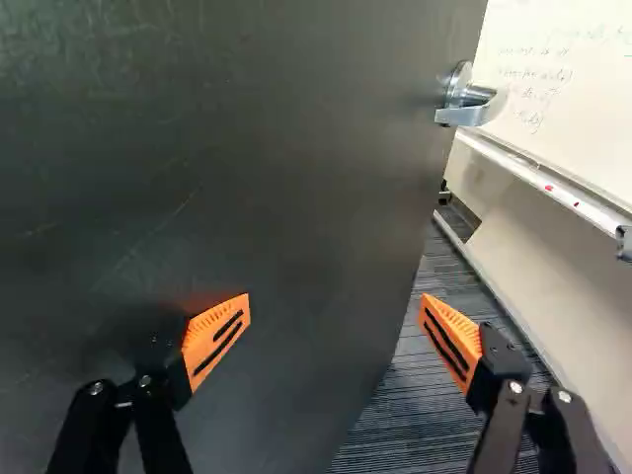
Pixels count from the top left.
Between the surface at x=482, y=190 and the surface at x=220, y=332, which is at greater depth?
The surface at x=482, y=190.
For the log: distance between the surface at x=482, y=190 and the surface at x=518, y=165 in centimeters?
Around 70.4 cm.
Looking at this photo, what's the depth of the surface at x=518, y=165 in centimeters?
Around 91.0 cm.
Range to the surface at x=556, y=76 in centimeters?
Around 75.0 cm.
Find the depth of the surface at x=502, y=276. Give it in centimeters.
Around 119.9 cm.
